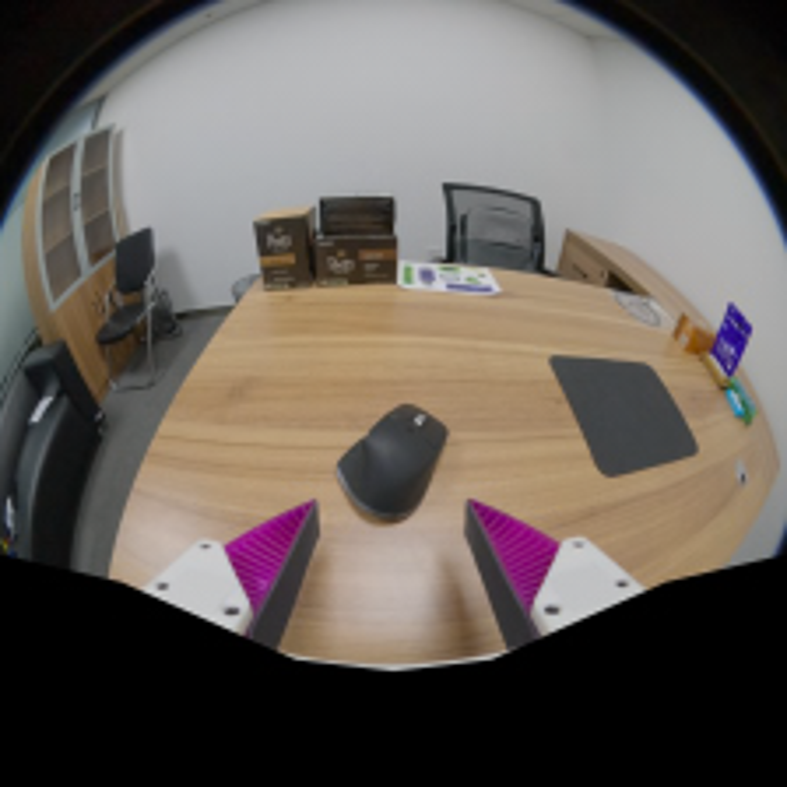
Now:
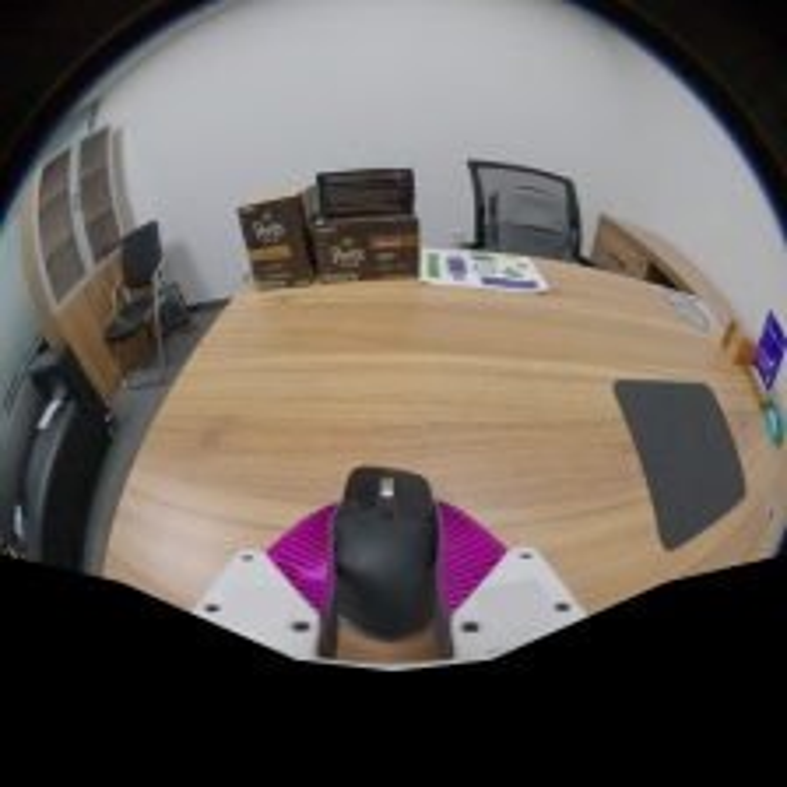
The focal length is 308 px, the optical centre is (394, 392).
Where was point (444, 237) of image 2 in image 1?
[420, 253]
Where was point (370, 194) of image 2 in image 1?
[361, 217]
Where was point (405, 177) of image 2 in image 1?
[388, 204]
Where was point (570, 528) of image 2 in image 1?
[512, 447]
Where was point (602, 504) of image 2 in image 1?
[537, 434]
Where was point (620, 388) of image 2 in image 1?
[555, 360]
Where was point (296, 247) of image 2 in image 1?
[300, 256]
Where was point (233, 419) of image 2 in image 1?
[255, 379]
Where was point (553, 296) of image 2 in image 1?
[504, 297]
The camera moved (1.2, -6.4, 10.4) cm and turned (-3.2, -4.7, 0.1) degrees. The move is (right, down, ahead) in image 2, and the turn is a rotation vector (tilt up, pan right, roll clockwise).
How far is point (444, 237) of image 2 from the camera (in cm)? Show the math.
Same point in image 1: (420, 253)
Lens distortion: too large to triangulate
Estimated depth ≈ 150.1 cm
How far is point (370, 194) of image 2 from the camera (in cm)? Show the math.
Same point in image 1: (361, 217)
Lens distortion: too large to triangulate
Estimated depth ≈ 34.9 cm
